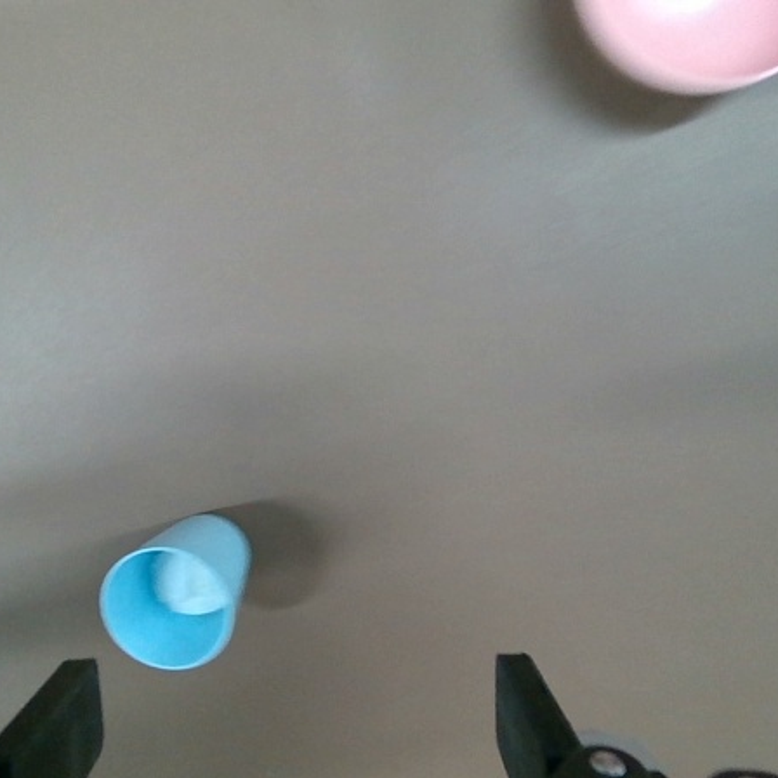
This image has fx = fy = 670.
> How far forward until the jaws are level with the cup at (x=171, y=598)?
10 in
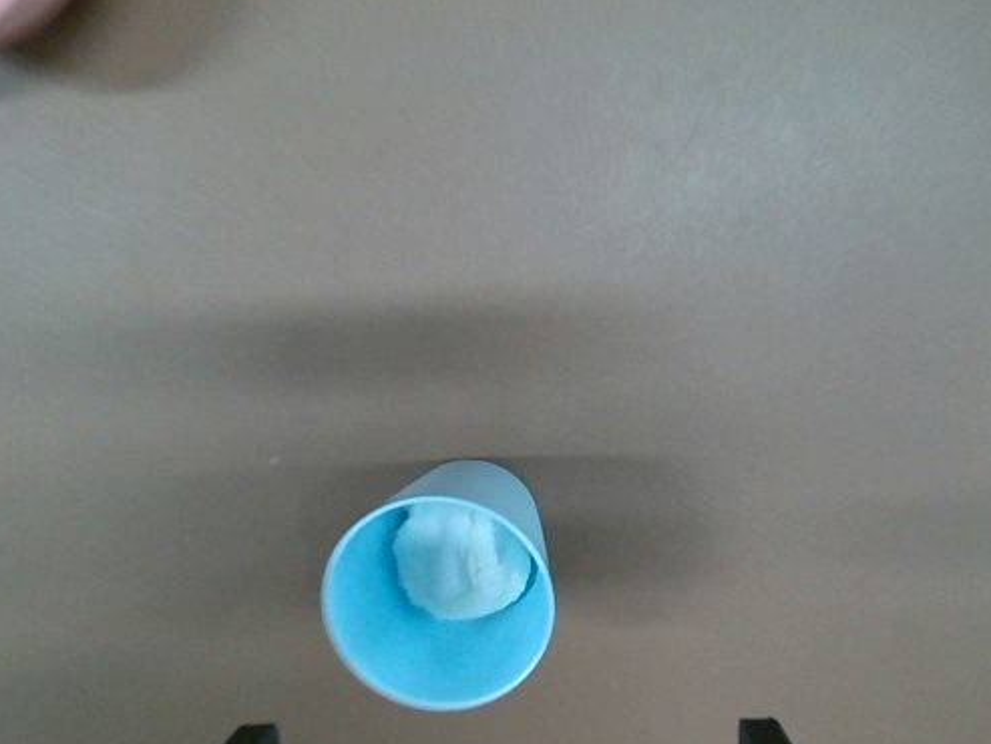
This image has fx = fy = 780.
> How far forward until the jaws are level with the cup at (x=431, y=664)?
5 in
